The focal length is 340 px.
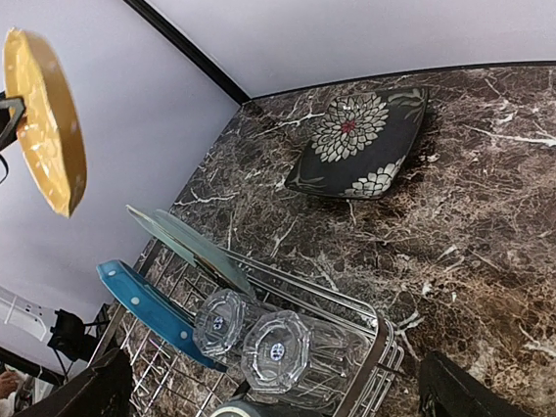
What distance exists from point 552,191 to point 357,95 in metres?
0.34

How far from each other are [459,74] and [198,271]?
1.776ft

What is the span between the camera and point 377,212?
390 millimetres

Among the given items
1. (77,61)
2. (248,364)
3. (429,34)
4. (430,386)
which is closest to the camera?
(430,386)

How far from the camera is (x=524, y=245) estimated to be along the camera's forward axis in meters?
0.25

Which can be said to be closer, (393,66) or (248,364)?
(248,364)

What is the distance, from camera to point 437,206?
13.27 inches

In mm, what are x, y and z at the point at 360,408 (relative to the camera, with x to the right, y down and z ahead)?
(76, 184, 264)

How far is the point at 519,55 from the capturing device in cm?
35.6

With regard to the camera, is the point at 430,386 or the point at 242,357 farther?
the point at 242,357

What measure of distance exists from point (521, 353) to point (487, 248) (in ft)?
0.35

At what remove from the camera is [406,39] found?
46.8 cm

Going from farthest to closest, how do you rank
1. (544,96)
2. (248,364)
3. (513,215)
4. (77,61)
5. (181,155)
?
(181,155) → (77,61) → (544,96) → (513,215) → (248,364)

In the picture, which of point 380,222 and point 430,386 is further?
point 380,222

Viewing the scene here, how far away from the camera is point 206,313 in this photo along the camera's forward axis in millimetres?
308

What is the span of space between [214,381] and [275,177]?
0.35 metres

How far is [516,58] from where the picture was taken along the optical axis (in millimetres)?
363

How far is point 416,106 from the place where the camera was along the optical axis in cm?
41.9

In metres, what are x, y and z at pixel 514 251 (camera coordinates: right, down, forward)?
(0.215, 0.039, 0.252)

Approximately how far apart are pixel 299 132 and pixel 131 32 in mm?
564

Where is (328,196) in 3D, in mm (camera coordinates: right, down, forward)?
(68, -16, 449)

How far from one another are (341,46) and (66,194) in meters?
0.53

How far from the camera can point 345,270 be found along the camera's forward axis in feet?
1.24
